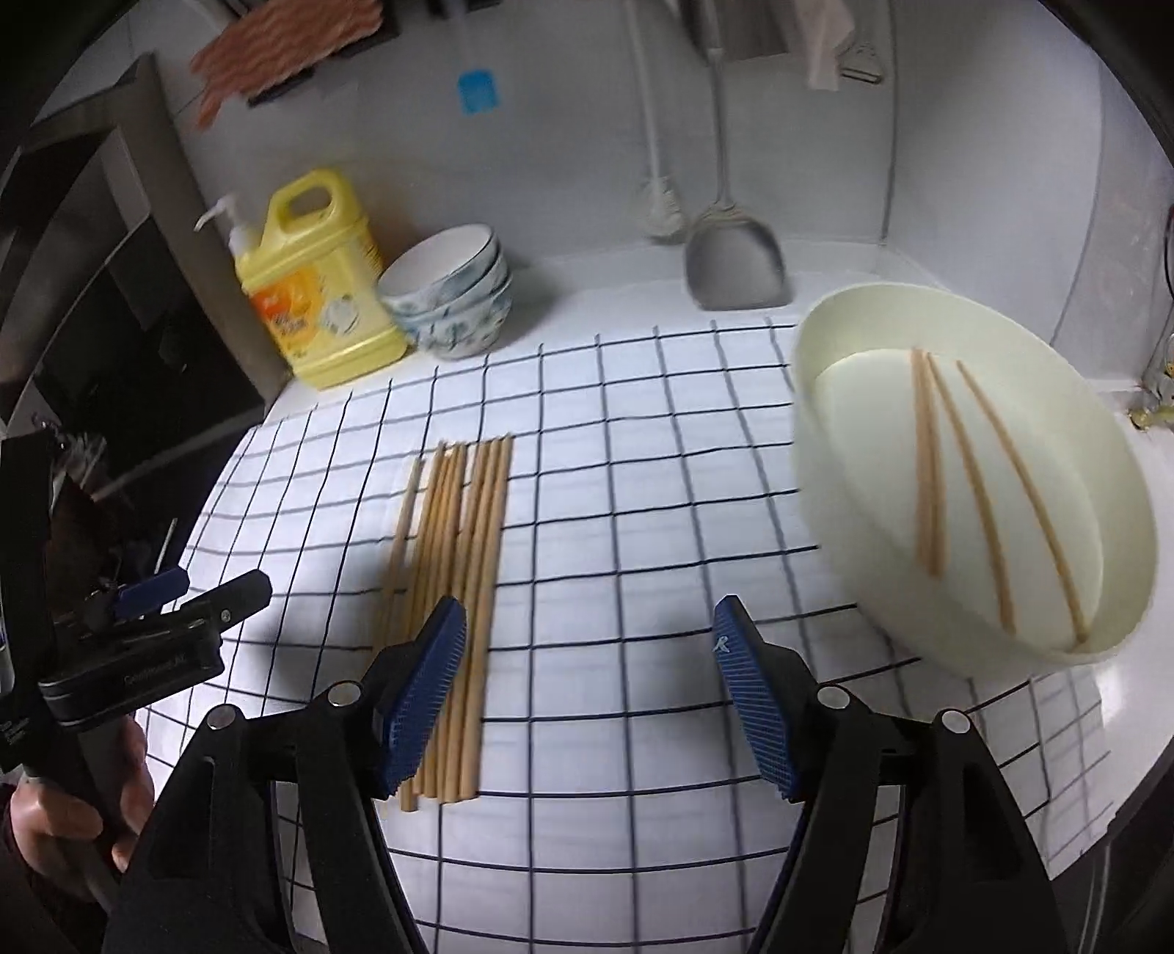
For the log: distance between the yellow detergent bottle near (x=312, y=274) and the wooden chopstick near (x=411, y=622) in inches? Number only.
12.6

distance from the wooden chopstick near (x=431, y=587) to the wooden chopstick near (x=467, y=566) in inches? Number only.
1.0

